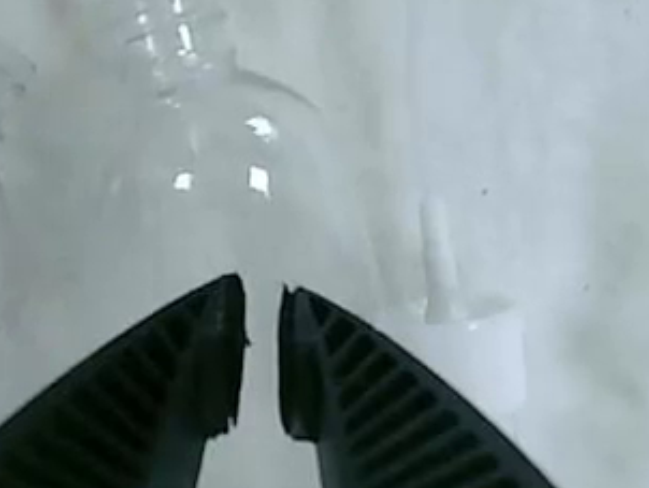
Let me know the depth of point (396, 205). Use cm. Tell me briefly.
16.5 centimeters from the camera.
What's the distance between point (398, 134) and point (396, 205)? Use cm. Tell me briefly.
They're about 1.2 centimeters apart.
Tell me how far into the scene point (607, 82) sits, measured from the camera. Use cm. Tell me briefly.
It's 17.1 centimeters away.
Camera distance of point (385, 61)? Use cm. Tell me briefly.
About 16.6 centimeters.
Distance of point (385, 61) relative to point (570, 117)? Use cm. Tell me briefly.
It's about 3.4 centimeters.
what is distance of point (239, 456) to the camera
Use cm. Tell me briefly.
Depth: 16.9 centimeters.
